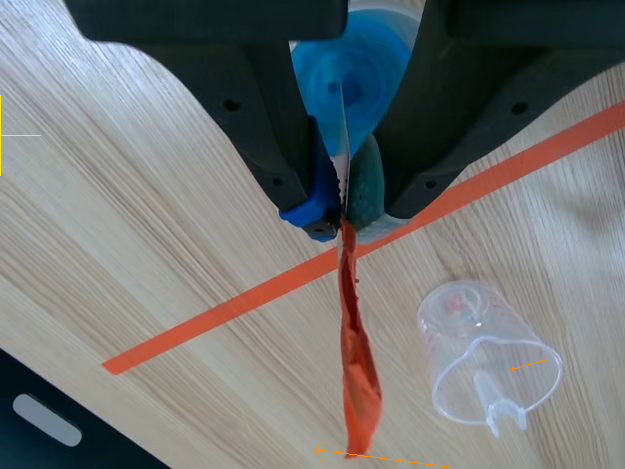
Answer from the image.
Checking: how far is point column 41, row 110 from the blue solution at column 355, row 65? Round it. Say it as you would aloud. Twenty-one centimetres.
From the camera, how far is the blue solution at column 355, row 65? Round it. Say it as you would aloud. Twenty-three centimetres.
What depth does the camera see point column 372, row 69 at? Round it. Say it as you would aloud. Twenty-four centimetres.
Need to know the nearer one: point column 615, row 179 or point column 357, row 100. Point column 357, row 100.
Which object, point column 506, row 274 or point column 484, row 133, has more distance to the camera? Point column 506, row 274.
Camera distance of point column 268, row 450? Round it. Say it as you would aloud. Forty-five centimetres.
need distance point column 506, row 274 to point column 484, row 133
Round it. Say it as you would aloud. Thirty centimetres.
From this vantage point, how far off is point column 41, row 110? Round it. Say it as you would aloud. Twenty-six centimetres.
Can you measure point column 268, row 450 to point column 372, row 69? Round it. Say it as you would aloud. Forty-three centimetres.
